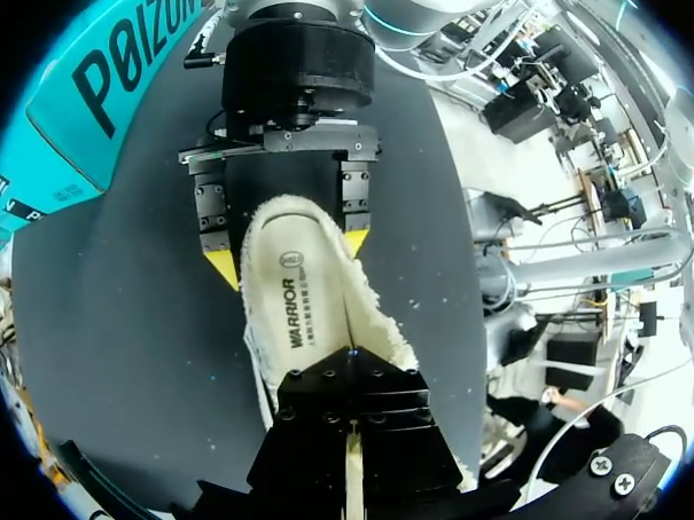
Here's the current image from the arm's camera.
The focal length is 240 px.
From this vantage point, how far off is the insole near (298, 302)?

Close to 17.0 cm.

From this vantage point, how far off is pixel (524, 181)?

Close to 170.3 cm.

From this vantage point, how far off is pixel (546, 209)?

Close to 98.4 cm.

